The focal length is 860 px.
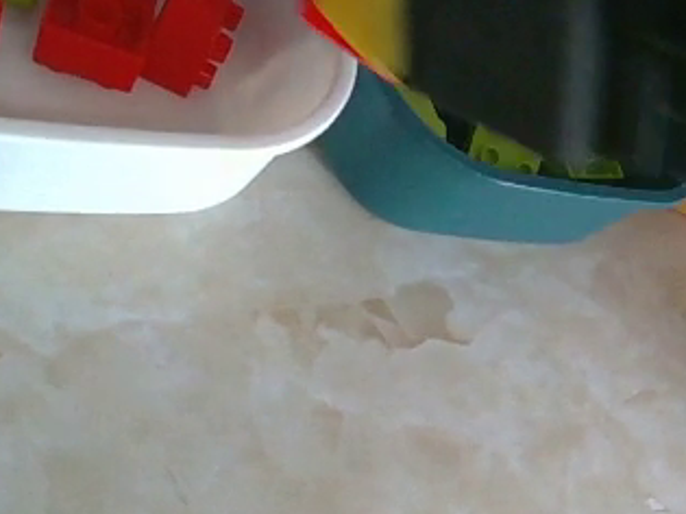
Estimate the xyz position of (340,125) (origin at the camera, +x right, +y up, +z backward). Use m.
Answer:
(0.000, 0.046, -0.310)

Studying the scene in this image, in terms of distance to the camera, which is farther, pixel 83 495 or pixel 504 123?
pixel 83 495

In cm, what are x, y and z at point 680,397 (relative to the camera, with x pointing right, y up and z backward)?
(15.2, -6.3, -36.8)

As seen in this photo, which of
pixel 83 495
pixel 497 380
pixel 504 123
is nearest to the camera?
pixel 504 123

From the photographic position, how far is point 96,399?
0.858ft

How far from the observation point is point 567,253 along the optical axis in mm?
375

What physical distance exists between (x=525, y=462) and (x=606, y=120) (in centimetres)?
19.9

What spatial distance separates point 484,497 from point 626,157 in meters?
0.186

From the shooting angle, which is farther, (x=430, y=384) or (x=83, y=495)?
(x=430, y=384)

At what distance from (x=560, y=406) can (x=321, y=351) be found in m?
0.105

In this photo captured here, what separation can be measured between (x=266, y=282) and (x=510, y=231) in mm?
98

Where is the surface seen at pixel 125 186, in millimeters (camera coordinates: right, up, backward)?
(-62, 20, -260)

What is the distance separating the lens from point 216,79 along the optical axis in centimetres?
32.7

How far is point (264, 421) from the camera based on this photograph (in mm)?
281

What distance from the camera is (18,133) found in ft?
0.704

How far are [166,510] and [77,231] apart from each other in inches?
3.62

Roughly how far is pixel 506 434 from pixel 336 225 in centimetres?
10.2

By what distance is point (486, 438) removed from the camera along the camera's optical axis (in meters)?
0.314

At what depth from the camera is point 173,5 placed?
28.0 cm

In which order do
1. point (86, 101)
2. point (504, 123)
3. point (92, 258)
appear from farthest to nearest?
1. point (86, 101)
2. point (92, 258)
3. point (504, 123)

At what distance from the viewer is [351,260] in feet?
1.061

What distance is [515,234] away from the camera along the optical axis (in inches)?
13.29
